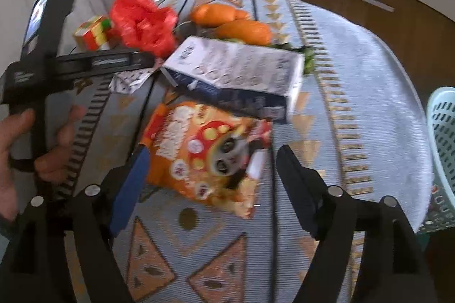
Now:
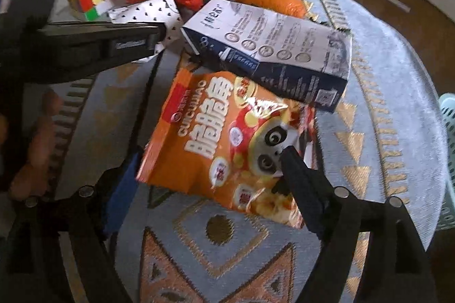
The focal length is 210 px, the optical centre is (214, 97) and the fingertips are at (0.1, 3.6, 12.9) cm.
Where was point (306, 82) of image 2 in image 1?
[254, 101]
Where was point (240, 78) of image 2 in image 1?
[200, 105]
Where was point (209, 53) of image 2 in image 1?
[183, 85]
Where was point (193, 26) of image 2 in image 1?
[170, 64]
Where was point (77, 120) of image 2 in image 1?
[89, 142]
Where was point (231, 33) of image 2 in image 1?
[200, 67]
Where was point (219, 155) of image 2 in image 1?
[179, 158]
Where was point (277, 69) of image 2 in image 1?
[233, 93]
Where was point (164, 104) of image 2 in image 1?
[147, 127]
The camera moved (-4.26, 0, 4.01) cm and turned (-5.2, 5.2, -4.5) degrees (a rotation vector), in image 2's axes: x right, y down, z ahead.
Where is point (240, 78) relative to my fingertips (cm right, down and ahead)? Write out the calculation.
In image 1: (200, 105)
Lens distortion: small
Without the rotation = (200, 105) rotated by (5.2, -5.2, 4.5) degrees = (181, 84)
Disparity in x = 181 - 240 = -59 px
Pixels from centre = 181 - 214 = -33 px
Depth = (focal length * move right - pixels from centre * move ahead) / disparity = (210 * (-4.26) - (-33) * 4.01) / (-59) = (-894.6 - (-132.33)) / (-59) = -762.27 / (-59) = 12.9 cm
Right of the camera = (x - centre x) * depth / focal length = (240 - 214) * 12.9 / 210 = 1.6 cm
Down from the camera = (y - centre y) * depth / focal length = (78 - 97) * 12.9 / 210 = -1.2 cm
From the fingertips = (right, down, depth) - fingertips = (1.6, -1.2, 12.9) - (0.1, 3.6, 12.9) = (1.5, -4.8, 0.0) cm
If I closed now, would that point be between the fingertips? no
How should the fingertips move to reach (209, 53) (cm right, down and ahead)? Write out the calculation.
In image 1: (183, 85)
Lens distortion: small
Without the rotation = (183, 85) rotated by (5.2, -5.2, 4.5) degrees = (165, 62)
Disparity in x = 165 - 209 = -44 px
Pixels from centre = 165 - 214 = -49 px
Depth = (focal length * move right - pixels from centre * move ahead) / disparity = (210 * (-4.26) - (-49) * 4.01) / (-44) = (-894.6 - (-196.49)) / (-44) = -698.11 / (-44) = 15.9 cm
Right of the camera = (x - centre x) * depth / focal length = (209 - 214) * 15.9 / 210 = -0.4 cm
Down from the camera = (y - centre y) * depth / focal length = (53 - 97) * 15.9 / 210 = -3.3 cm
From the fingertips = (right, down, depth) - fingertips = (-0.4, -3.3, 15.9) - (0.1, 3.6, 12.9) = (-0.5, -6.9, 3.0) cm
If I closed now, would that point be between the fingertips? no
